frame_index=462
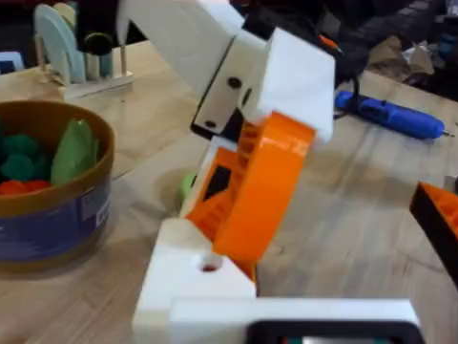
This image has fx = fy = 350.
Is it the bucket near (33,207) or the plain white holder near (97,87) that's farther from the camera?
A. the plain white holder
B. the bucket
A
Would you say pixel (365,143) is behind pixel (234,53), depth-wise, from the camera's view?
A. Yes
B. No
A
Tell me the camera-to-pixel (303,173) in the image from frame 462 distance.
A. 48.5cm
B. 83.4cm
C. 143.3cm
A
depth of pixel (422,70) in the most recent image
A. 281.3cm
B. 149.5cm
B
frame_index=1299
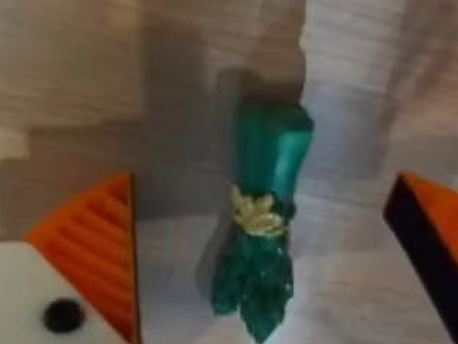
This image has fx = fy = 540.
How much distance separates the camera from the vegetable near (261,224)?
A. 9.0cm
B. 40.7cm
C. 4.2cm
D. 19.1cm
D
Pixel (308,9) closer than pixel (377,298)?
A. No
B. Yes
B
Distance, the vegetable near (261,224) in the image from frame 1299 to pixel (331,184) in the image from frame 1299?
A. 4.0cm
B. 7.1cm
A
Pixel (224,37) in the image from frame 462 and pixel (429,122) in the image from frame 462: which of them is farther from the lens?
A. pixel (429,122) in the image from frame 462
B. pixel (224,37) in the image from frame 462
A
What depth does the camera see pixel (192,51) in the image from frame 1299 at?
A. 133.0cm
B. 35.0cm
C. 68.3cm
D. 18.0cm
D
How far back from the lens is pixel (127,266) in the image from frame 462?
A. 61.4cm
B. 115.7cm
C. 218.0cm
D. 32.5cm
D
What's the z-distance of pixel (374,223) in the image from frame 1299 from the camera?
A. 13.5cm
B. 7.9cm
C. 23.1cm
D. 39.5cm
C
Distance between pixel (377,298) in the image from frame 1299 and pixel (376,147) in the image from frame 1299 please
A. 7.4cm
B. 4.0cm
A
